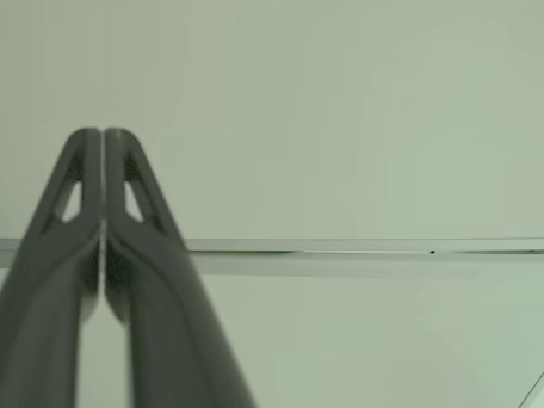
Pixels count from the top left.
Estimate the distance from the camera to point column 252, row 195. Answer in mm. Answer: Point column 252, row 195 lies at roughly 865 mm from the camera.
Depth reading at point column 452, row 252, in mm? Answer: Point column 452, row 252 sits 1002 mm from the camera.
Along the viewing direction, how far away is point column 523, row 382, in mm? Answer: The camera sees point column 523, row 382 at a depth of 1251 mm.
For this image, determine the depth of point column 533, row 111. Answer in mm. Answer: Seen from the camera, point column 533, row 111 lies at a depth of 818 mm.
